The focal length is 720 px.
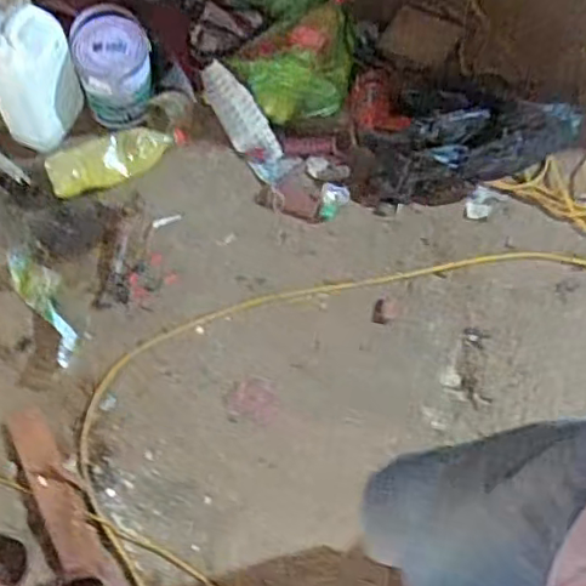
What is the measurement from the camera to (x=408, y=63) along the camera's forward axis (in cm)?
181.0

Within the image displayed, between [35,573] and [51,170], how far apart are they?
87.0 centimetres

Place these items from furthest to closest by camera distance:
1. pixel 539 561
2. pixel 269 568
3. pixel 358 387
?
pixel 358 387, pixel 269 568, pixel 539 561

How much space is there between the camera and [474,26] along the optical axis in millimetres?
1945

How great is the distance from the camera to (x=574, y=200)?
1656mm

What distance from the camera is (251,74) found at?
5.538 ft

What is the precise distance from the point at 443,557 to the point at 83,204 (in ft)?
3.755

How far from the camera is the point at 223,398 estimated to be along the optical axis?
1.445 meters

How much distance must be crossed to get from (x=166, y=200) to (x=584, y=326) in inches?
36.02

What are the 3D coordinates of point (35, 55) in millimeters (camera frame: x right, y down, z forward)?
(-545, -502, 1514)

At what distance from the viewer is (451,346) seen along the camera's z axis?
1.518m

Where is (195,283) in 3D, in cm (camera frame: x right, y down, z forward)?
(-20.9, -2.0, 153.8)

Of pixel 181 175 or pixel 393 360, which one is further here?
pixel 181 175

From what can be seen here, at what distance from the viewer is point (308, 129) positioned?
170.2 cm

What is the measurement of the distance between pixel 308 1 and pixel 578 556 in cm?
161.3

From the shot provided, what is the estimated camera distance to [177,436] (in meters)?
1.404

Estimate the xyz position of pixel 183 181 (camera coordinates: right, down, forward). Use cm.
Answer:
(-25.4, -25.6, 167.3)

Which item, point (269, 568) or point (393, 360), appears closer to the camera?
point (269, 568)

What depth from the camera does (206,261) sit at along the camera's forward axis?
5.140 feet

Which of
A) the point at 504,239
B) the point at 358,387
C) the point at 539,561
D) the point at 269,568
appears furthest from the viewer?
the point at 504,239

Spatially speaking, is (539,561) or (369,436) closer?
(539,561)

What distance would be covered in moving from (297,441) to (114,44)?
95.9 centimetres

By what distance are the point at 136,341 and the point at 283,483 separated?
414mm
